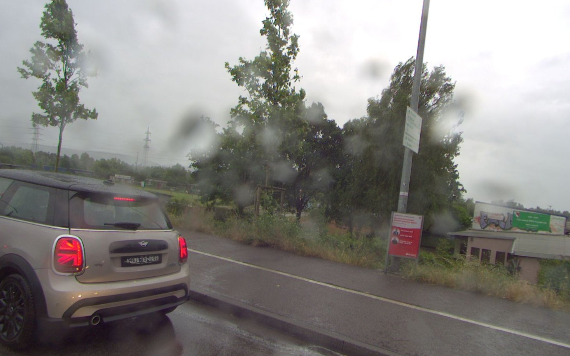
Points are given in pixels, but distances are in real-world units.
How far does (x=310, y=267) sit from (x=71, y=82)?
15.6 meters

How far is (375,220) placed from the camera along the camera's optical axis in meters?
36.1

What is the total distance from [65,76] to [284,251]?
14.4 meters

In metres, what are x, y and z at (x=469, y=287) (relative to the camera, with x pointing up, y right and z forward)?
(-2.03, 3.56, 7.26)

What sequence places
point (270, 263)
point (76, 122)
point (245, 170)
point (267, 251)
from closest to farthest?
point (267, 251)
point (270, 263)
point (76, 122)
point (245, 170)

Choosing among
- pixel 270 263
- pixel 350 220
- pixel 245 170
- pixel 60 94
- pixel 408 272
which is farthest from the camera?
pixel 245 170

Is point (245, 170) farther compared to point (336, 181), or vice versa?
point (245, 170)

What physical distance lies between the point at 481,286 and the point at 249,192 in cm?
3614

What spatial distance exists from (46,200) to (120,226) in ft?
2.13

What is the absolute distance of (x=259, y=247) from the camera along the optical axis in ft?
30.5

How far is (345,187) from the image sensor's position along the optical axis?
44173 mm

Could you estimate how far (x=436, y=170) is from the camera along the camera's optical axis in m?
36.7

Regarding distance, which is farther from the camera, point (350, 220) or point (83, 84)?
point (350, 220)

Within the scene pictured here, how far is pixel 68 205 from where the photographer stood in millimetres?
3356

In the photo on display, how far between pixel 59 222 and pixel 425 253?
8375 millimetres

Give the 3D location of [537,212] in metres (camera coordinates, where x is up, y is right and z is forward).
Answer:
(-4.18, 31.73, 47.70)

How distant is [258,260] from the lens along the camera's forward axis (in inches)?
331

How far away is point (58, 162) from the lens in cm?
1735

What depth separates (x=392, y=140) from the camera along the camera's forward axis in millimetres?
33543

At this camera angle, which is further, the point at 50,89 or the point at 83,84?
the point at 83,84

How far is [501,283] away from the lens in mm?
7045

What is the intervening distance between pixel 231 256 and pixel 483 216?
51298mm

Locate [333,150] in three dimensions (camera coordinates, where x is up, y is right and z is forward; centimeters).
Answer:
(287, 519, 4153)
